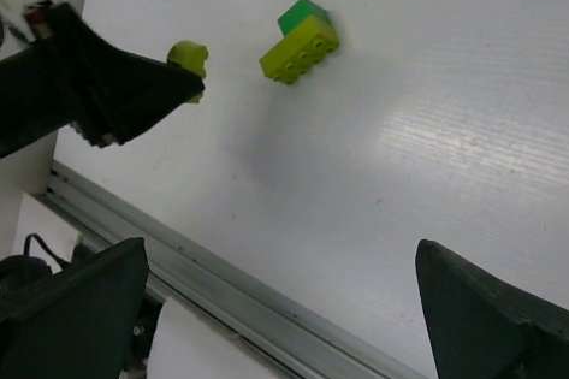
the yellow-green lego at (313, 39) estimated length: 6.8 centimeters
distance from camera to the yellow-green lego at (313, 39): 38.2 centimeters
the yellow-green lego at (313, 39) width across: 3.3 centimeters
